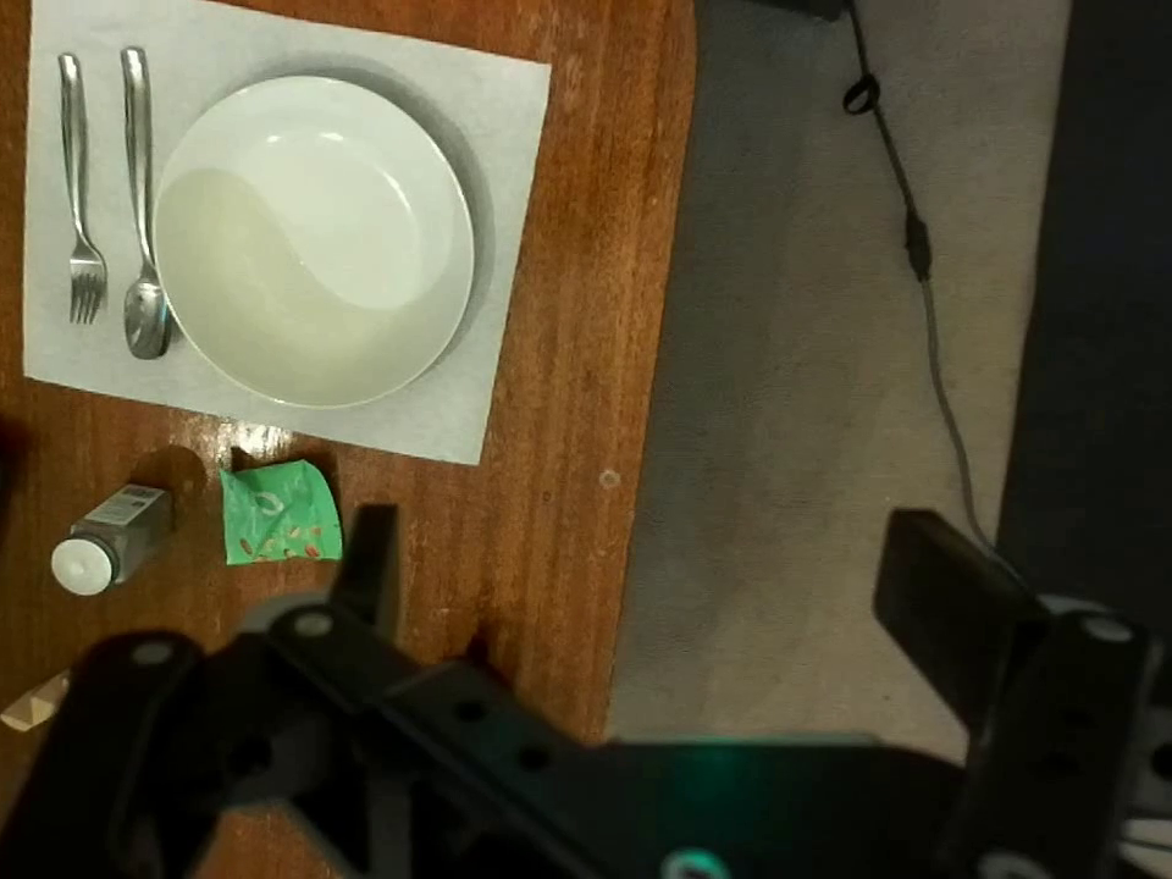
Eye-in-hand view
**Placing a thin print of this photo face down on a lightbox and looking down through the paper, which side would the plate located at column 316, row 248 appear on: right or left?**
Right.

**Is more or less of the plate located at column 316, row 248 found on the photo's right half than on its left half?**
Less.

